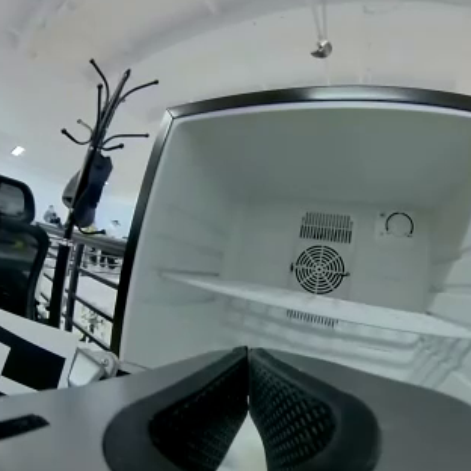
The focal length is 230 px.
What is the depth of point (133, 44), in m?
2.663
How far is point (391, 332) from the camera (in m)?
0.317
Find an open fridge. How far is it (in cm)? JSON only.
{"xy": [319, 207], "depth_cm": 41.2}
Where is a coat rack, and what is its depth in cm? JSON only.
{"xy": [100, 133], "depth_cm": 88.1}
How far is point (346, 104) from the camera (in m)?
0.204
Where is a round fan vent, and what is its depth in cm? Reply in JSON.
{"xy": [316, 270], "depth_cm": 39.3}
